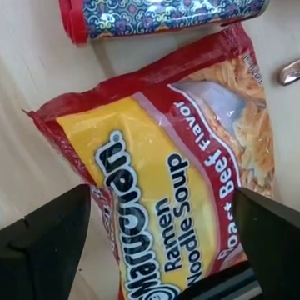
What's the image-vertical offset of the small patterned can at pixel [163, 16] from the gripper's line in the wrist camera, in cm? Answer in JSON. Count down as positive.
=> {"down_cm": -6.8}
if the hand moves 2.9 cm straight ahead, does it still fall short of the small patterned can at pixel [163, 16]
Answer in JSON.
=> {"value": false}
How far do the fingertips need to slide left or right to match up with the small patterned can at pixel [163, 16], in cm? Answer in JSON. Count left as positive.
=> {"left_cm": 0.1}
